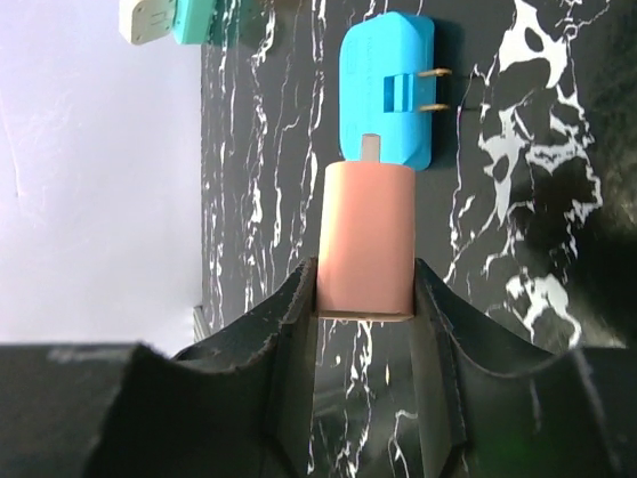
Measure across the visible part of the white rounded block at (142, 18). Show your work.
Actual size ≈ 5.4 cm
Endpoints: (119, 18), (174, 18)
Size in pixels = 174 − 119 = 55 px
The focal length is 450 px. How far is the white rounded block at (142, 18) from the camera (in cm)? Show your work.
Depth = focal length × actual size / size in pixels = 450 × 5.4 / 55 = 44.2 cm
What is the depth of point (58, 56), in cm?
51.8
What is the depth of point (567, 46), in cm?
13.0
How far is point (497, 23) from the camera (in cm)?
15.2
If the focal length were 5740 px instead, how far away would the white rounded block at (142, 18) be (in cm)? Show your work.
Depth = focal length × actual size / size in pixels = 5740 × 5.4 / 55 = 563.6 cm
